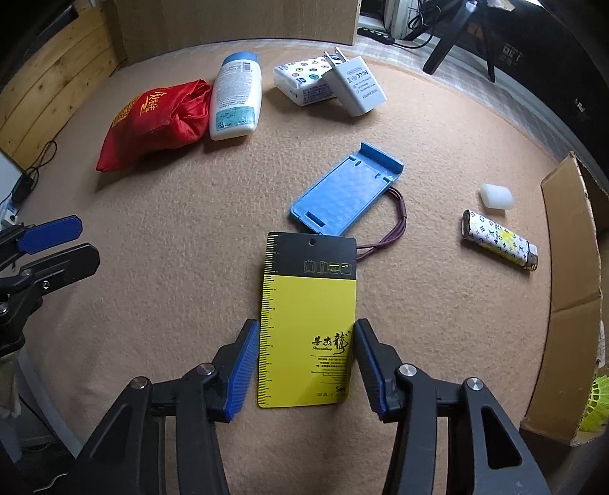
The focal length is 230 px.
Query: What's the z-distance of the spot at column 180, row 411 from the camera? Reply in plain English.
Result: Depth: 0.053m.
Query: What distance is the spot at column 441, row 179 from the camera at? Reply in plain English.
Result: Approximately 0.150m.
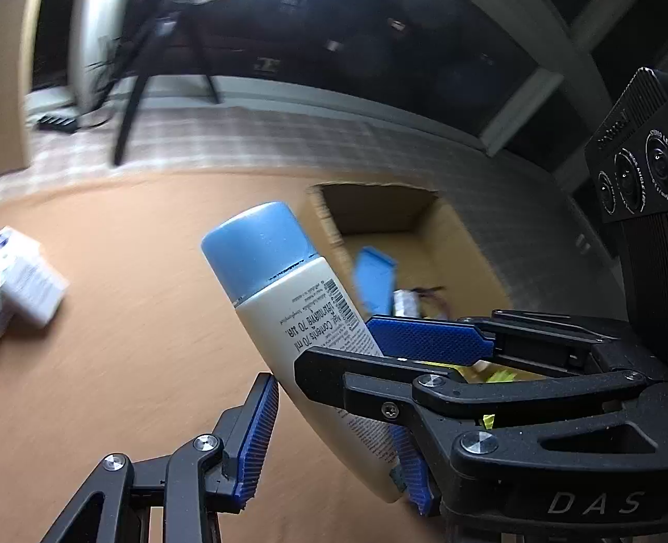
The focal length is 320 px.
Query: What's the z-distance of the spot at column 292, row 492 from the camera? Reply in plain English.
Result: Depth: 0.177m.
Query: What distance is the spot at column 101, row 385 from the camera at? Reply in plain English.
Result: Approximately 0.162m.
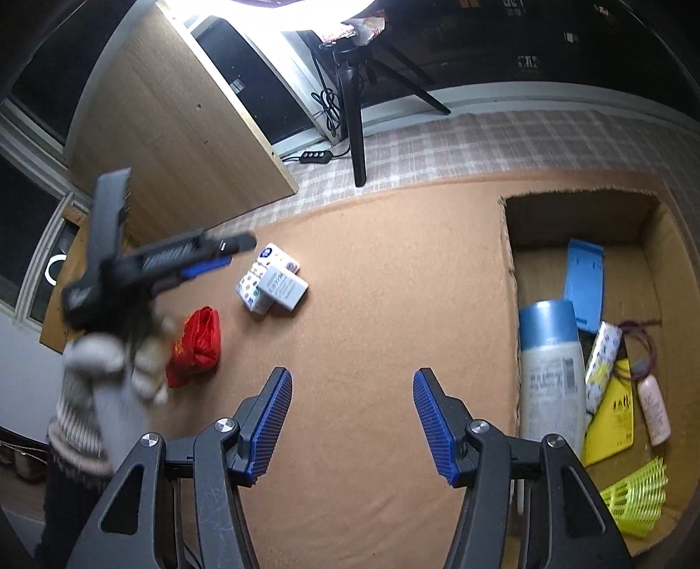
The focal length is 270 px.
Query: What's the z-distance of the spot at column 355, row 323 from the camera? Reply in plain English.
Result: Depth: 0.253m.
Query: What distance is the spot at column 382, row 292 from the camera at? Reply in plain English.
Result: Approximately 0.252m.
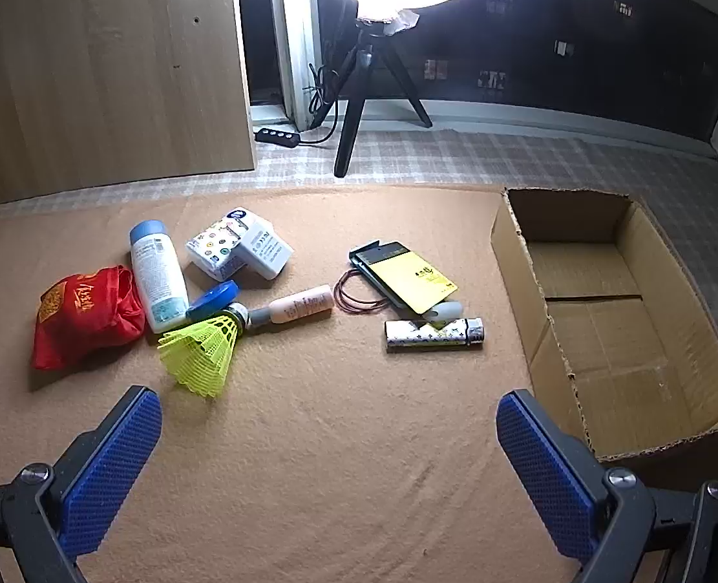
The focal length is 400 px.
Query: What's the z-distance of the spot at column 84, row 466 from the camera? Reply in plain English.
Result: Depth: 0.065m.
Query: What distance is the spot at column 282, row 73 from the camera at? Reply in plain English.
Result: Approximately 0.495m.
